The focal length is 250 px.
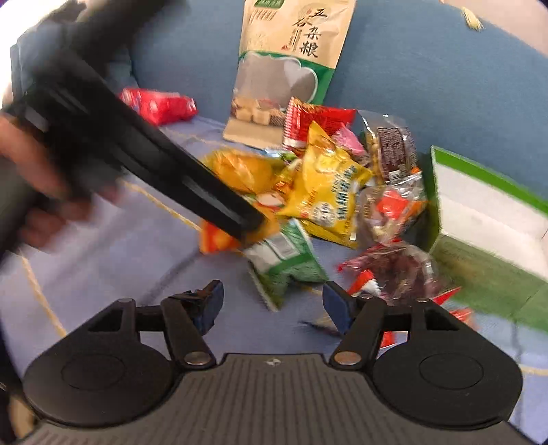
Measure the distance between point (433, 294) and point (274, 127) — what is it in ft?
0.967

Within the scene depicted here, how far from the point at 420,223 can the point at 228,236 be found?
186 millimetres

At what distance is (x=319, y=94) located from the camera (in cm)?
33.4

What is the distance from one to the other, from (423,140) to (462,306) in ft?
0.810

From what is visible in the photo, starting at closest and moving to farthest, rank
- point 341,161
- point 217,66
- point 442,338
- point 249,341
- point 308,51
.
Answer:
1. point 442,338
2. point 249,341
3. point 341,161
4. point 308,51
5. point 217,66

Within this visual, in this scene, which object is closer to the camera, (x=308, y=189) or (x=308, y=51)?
(x=308, y=189)

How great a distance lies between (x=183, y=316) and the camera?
7.7 centimetres

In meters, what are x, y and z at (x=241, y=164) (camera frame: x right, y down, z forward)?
(-0.036, -0.065, 0.265)

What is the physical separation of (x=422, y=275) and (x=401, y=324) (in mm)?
111

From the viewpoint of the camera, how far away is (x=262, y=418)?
0.038 metres

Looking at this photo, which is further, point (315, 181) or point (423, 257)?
point (315, 181)

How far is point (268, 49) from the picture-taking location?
0.312m

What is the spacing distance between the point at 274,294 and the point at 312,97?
11.18 inches

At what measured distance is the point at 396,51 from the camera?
287mm

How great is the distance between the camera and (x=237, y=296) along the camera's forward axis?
0.192m

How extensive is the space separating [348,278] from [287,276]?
6.0 cm

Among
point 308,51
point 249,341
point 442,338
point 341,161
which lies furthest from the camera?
point 308,51

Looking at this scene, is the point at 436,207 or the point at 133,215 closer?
the point at 436,207

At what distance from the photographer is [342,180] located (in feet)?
0.754

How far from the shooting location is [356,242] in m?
0.229

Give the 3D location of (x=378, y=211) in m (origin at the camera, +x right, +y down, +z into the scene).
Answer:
(0.085, -0.012, 0.199)

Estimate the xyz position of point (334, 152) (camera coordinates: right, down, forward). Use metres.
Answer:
(0.058, -0.072, 0.242)

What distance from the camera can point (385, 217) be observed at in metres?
0.195
